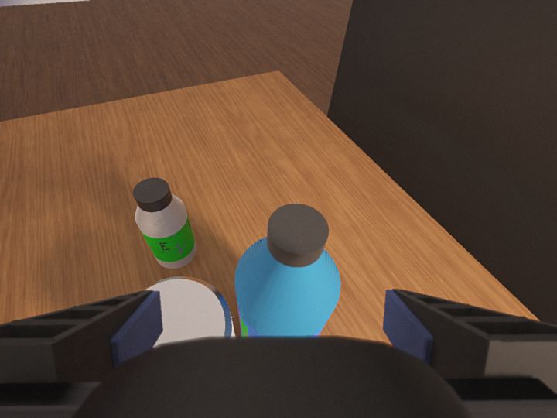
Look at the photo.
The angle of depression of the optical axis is 51 degrees.
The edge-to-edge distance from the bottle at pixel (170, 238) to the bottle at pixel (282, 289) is 9.0 centimeters.
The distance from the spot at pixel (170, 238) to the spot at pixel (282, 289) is 16.2 centimeters.
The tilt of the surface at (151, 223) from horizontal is 64 degrees.
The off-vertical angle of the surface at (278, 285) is 30 degrees.
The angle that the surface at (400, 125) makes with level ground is 90 degrees.
